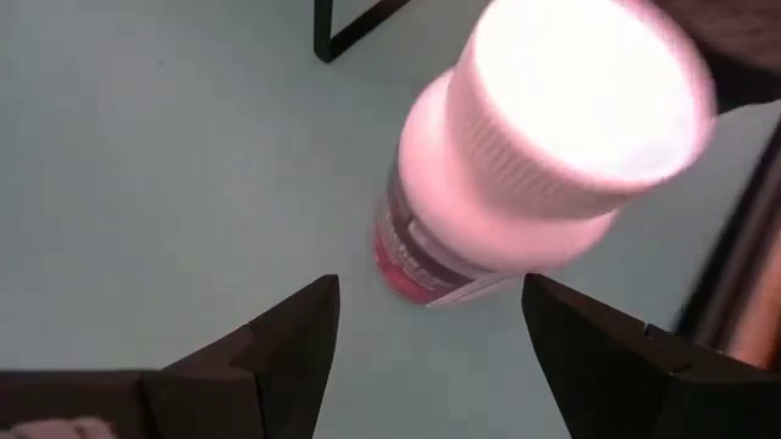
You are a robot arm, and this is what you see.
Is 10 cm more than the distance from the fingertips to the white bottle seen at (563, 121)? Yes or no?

yes

